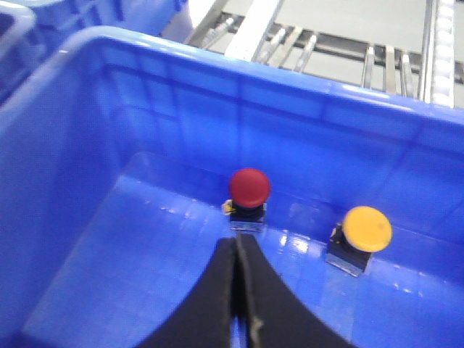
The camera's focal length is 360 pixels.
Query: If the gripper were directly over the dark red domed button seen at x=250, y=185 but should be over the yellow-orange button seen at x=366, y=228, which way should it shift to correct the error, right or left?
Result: Right.
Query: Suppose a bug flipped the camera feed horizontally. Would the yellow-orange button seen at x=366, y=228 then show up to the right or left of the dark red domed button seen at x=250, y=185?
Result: Left.
